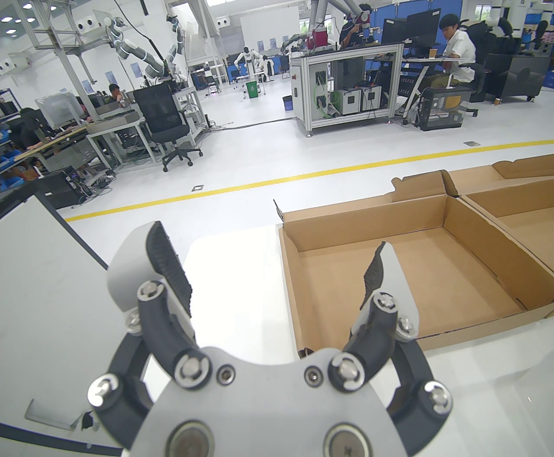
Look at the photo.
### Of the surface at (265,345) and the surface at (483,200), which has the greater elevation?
It's the surface at (483,200).

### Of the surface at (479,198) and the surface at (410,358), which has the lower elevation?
The surface at (479,198) is lower.

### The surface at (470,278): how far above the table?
It's 0.0cm up.

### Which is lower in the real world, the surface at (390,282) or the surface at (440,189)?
The surface at (440,189) is lower.

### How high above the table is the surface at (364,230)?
It's 1.6cm up.

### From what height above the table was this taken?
It's 30.7cm up.

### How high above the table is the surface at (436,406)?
It's 22.1cm up.

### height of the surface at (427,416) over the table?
It's 22.1cm up.

